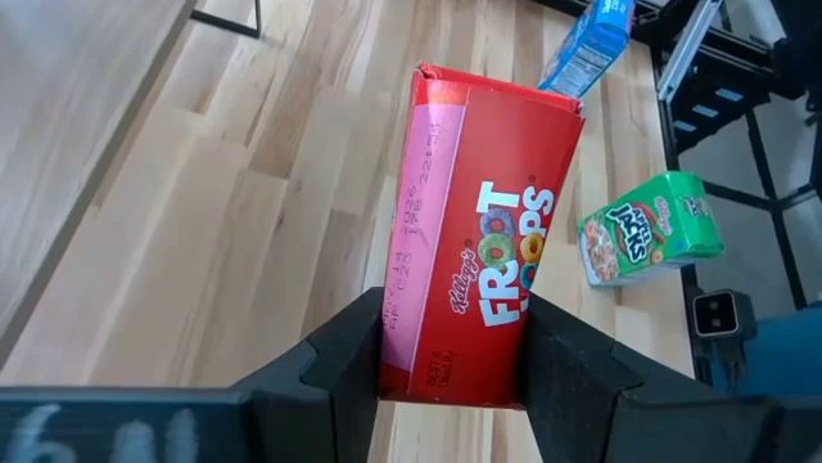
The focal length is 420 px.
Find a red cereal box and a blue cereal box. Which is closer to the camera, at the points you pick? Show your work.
Red cereal box: pixel (492, 133), depth ≈ 8.2 cm
Blue cereal box: pixel (595, 44), depth ≈ 42.5 cm
Depths: 8.2 < 42.5
Closer: red cereal box
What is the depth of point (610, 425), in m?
0.059
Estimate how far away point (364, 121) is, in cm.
43.6
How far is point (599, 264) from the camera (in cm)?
42.8
